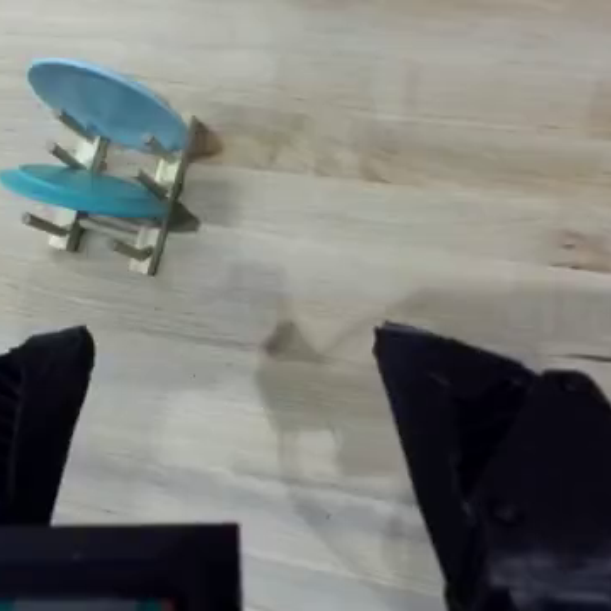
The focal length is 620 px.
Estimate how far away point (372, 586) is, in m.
0.43
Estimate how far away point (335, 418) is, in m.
0.45
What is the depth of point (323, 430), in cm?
44.7
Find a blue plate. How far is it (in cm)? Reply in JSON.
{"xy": [114, 107], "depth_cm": 41.0}
